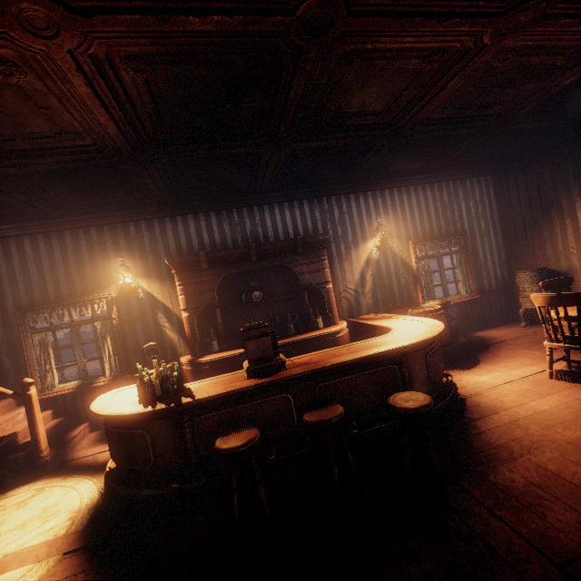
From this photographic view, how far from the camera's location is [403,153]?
5352 mm

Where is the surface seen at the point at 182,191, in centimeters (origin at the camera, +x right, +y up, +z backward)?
(-191, 175, -511)

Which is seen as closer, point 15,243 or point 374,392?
point 374,392

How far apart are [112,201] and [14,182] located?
134 centimetres

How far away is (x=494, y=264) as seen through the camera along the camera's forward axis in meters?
7.38

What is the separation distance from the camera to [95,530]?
276cm

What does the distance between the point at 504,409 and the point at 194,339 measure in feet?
15.8

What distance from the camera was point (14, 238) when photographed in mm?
5234

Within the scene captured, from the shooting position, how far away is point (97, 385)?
17.5 feet

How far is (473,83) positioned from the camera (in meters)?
3.51

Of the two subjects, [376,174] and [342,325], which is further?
[376,174]

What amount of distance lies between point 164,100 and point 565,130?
7325mm

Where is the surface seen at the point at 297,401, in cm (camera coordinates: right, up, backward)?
(8, -128, -334)

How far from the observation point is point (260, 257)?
5711 mm

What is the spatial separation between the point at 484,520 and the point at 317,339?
3.59m

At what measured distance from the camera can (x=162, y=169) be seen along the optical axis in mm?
4180

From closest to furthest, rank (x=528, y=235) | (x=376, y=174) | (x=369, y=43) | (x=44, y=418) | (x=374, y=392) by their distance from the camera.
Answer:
(x=369, y=43) → (x=374, y=392) → (x=44, y=418) → (x=376, y=174) → (x=528, y=235)

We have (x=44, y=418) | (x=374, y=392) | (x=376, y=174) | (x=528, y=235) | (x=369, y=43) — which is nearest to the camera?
(x=369, y=43)

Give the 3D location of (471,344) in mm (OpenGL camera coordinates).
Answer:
(3809, -1136, -6109)

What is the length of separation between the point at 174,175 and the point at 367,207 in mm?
4184

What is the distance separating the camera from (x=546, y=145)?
6.09 metres

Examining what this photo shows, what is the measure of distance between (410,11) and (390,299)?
523 centimetres

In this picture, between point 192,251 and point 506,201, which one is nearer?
point 192,251
